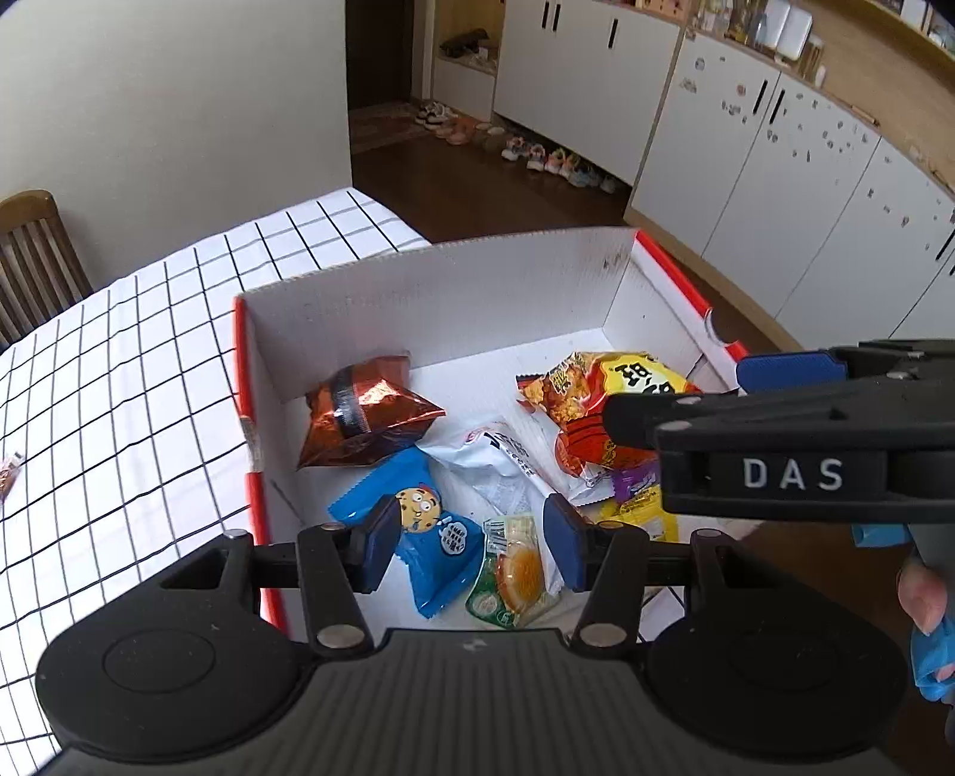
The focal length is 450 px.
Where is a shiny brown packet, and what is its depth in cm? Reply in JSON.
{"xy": [366, 416], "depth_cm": 23.5}
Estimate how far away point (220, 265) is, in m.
0.39
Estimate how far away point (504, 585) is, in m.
0.21
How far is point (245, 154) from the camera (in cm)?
88.2
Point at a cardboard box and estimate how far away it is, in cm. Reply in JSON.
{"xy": [478, 313], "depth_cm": 30.5}
